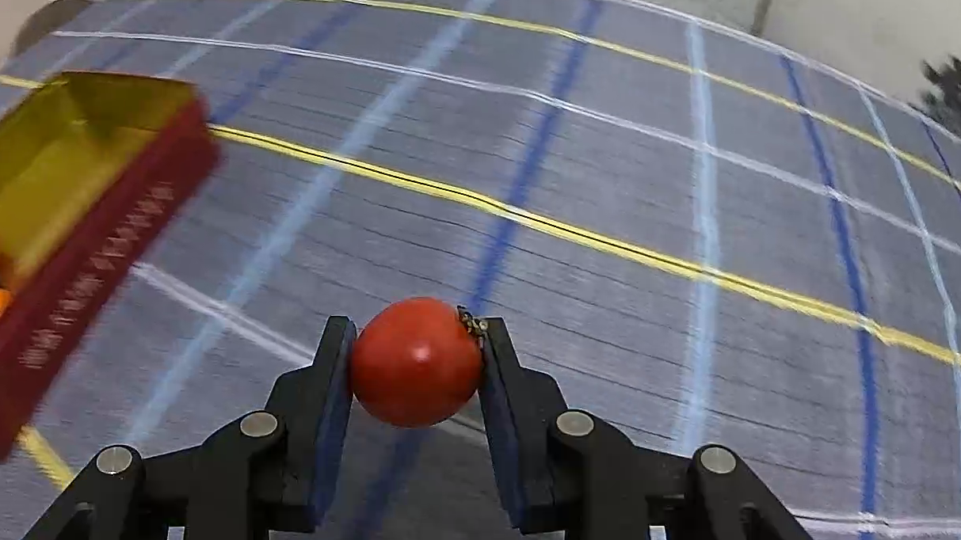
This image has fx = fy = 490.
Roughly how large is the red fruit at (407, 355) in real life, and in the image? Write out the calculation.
Real size ≈ 2.8 cm
Opposite edges: (374, 317), (456, 411)
Size in the image = √((456 - 374)² + (411 - 317)²) = 125 px
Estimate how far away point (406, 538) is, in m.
0.138
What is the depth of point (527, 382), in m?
0.090
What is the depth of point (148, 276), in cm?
22.2
